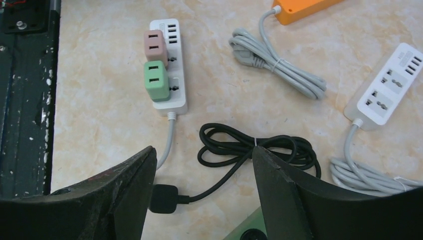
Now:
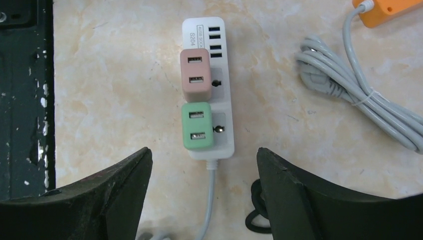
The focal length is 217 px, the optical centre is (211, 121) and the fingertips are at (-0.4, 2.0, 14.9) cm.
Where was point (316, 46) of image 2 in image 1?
[241, 32]
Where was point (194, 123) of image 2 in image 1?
[151, 73]
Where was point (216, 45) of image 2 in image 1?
[173, 35]
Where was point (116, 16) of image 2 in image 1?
[105, 24]
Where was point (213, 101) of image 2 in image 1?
[169, 70]
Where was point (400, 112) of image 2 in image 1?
[305, 73]
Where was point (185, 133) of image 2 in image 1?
[146, 79]
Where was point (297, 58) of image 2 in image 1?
[230, 42]
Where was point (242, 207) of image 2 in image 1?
[196, 149]
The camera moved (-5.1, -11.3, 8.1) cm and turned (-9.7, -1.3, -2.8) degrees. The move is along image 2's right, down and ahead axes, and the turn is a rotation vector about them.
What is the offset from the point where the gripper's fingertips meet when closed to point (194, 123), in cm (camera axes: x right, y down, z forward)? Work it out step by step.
In image 1: (151, 73)
Lens distortion: small
With the camera's turn undone = (151, 73) rotated by (9.7, 1.3, 2.8) degrees = (157, 30)
Parallax in y = 30 - 123 = -93 px
Pixels from centre = 30 - 121 = -91 px
Depth = (focal length * move down - pixels from centre * move ahead) / parallax = (217 * (-11.3) - (-91) * 8.1) / (-93) = (-2452.1 - (-737.1)) / (-93) = -1715 / (-93) = 18.4 cm
Right of the camera = (x - centre x) * depth / focal length = (194 - 211) * 18.4 / 217 = -1.4 cm
Down from the camera = (y - centre y) * depth / focal length = (123 - 121) * 18.4 / 217 = 0.2 cm
From the fingertips = (right, down, depth) - fingertips = (-1.4, 0.2, 18.4) - (-0.4, 2.0, 14.9) = (-1.0, -1.8, 3.5) cm
If I closed now, would that point be between the fingertips? no
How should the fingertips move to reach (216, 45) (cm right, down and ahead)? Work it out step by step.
In image 1: (173, 35)
Lens distortion: small
With the camera's turn undone = (173, 35) rotated by (9.7, 1.3, 2.8) degrees = (180, -12)
Parallax in y = -12 - 45 = -57 px
Pixels from centre = -12 - 121 = -133 px
Depth = (focal length * move down - pixels from centre * move ahead) / parallax = (217 * (-11.3) - (-133) * 8.1) / (-57) = (-2452.1 - (-1077.3)) / (-57) = -1374.8 / (-57) = 24.1 cm
Right of the camera = (x - centre x) * depth / focal length = (216 - 211) * 24.1 / 217 = 0.6 cm
Down from the camera = (y - centre y) * depth / focal length = (45 - 121) * 24.1 / 217 = -8.4 cm
From the fingertips = (right, down, depth) - fingertips = (0.6, -8.4, 24.1) - (-0.4, 2.0, 14.9) = (1.0, -10.4, 9.2) cm
If I closed now, would that point be between the fingertips? no
